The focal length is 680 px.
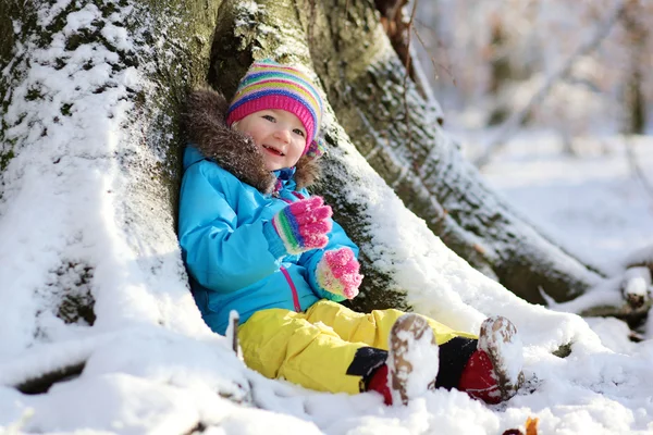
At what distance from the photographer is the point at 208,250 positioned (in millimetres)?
2115

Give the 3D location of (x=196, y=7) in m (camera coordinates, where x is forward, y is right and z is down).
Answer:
(2.49, -0.48, -0.77)

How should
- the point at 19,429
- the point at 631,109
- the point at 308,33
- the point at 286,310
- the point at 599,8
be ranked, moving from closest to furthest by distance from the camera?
the point at 19,429, the point at 286,310, the point at 308,33, the point at 599,8, the point at 631,109

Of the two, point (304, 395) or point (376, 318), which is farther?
point (376, 318)

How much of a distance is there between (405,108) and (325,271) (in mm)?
1489

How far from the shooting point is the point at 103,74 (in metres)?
2.19

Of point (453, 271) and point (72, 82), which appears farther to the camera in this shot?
point (453, 271)

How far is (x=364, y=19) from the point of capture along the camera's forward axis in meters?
3.67

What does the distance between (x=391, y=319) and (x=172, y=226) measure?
0.78 metres

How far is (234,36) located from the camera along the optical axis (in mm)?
2814

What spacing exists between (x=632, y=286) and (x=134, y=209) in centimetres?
264

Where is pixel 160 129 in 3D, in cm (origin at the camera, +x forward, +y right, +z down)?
(229, -56, -30)

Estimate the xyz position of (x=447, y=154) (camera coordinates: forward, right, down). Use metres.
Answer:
(3.95, 0.71, -0.37)

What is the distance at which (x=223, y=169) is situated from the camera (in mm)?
2422

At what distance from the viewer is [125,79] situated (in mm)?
2207

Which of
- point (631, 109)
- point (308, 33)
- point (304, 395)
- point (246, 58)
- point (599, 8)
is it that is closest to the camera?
point (304, 395)

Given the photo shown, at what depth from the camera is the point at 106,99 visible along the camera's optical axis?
2150mm

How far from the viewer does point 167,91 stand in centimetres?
236

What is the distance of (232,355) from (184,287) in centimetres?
30

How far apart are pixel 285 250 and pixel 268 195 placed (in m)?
0.50

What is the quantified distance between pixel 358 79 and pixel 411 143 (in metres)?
0.47

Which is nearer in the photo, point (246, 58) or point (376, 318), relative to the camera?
point (376, 318)

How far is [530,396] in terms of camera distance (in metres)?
2.01
